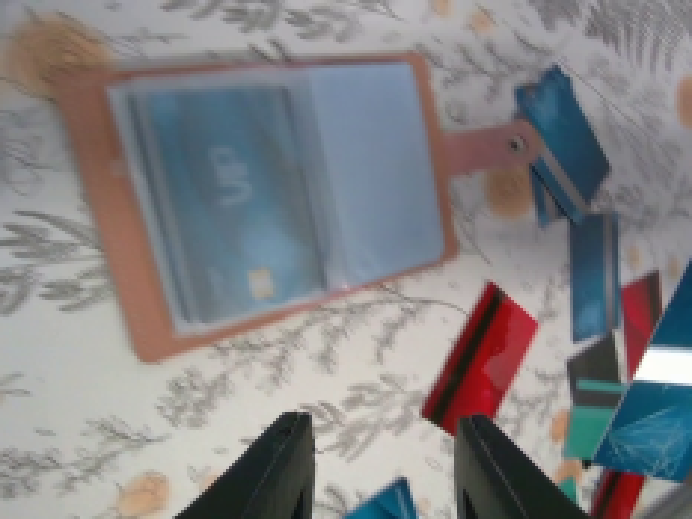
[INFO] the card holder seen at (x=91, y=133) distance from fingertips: 146 millimeters
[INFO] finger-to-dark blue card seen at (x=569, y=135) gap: 268 millimeters
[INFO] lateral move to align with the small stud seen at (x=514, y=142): 74 millimeters right
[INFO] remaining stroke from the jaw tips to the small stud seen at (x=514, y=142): 207 millimeters
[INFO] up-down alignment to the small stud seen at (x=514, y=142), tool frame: 19 millimeters up
